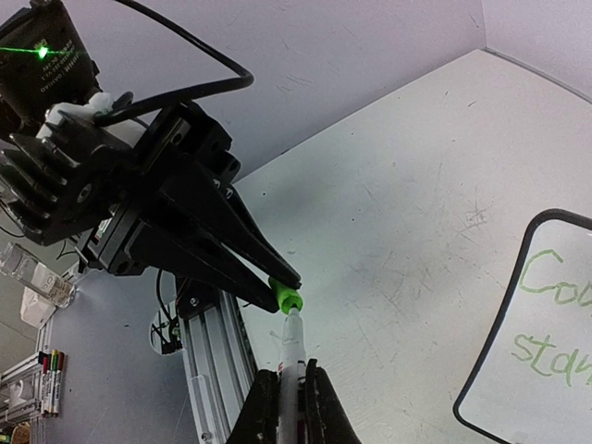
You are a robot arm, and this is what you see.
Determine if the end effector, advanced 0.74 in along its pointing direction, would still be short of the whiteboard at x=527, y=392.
yep

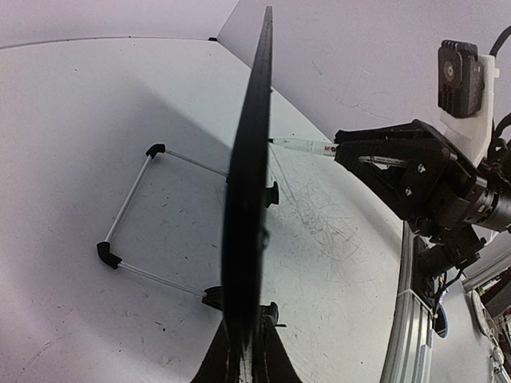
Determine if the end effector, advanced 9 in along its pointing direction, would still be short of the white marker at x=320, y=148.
nope

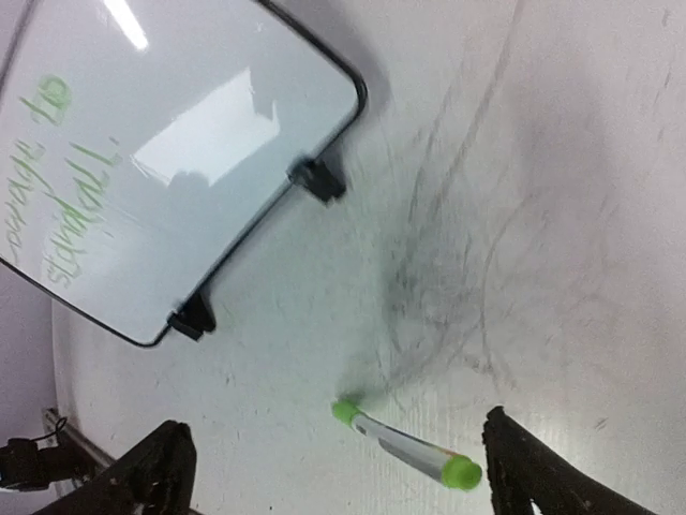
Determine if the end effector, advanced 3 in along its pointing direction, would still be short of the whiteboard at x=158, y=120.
yep

